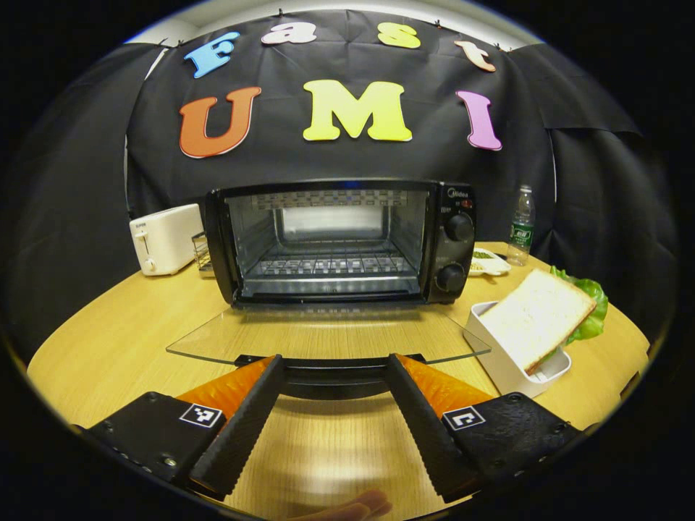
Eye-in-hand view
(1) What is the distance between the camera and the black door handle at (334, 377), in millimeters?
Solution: 135 mm.
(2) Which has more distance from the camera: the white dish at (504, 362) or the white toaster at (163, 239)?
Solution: The white toaster.
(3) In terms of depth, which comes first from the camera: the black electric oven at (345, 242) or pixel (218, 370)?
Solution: Pixel (218, 370).
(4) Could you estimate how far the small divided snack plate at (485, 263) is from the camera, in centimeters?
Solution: 42 cm.
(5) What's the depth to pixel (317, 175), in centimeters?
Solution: 60 cm.
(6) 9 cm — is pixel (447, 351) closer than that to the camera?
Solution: No.
